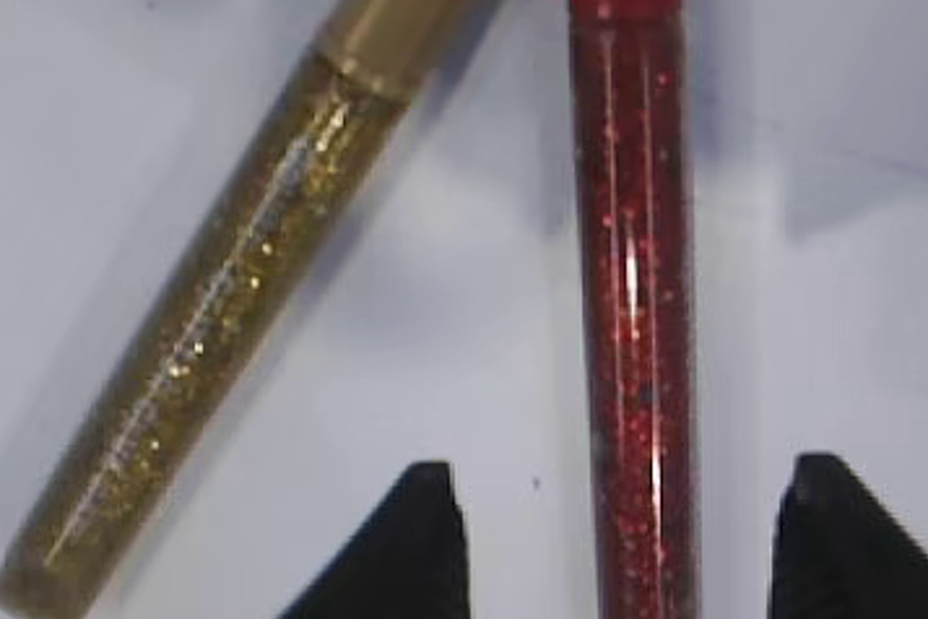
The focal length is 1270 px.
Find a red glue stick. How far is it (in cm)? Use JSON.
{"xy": [635, 253], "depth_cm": 16.0}
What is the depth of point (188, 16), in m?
0.164
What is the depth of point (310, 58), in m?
0.156
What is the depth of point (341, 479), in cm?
18.5
